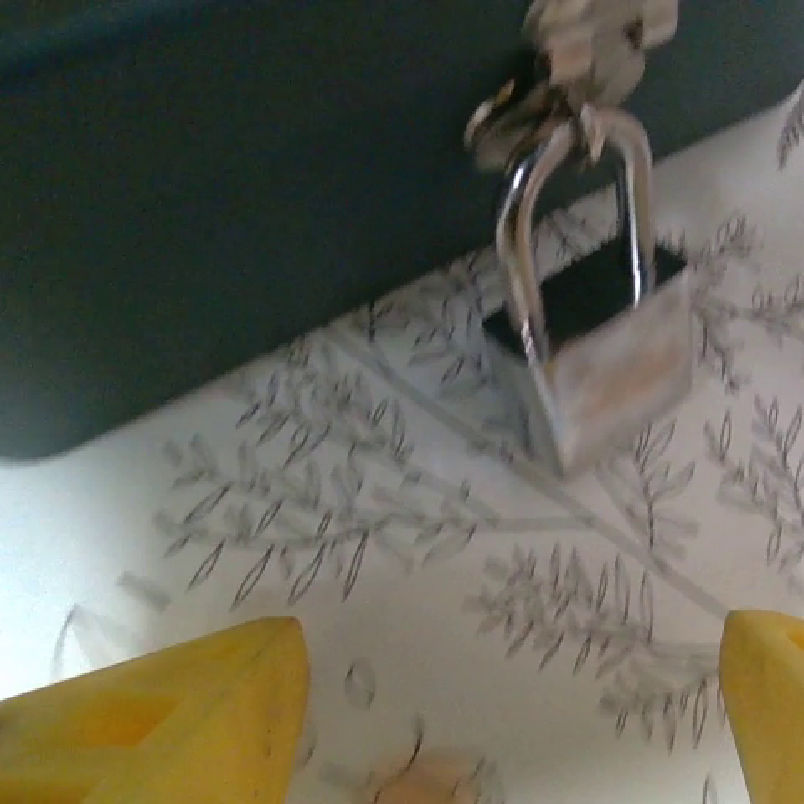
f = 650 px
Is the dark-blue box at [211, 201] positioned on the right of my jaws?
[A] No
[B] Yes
A
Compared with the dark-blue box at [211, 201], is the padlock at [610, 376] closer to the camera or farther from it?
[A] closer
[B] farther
B
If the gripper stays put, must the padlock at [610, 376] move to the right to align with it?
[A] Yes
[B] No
B
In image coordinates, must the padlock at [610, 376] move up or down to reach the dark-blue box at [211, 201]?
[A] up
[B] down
A
